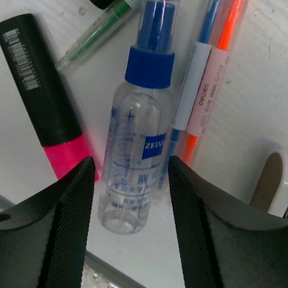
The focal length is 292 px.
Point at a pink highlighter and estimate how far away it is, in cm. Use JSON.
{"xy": [41, 92], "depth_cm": 15.6}
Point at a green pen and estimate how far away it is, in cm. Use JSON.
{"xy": [100, 32], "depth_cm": 15.1}
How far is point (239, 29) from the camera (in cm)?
14.1
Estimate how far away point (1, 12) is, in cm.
15.7
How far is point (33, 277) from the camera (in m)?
0.06
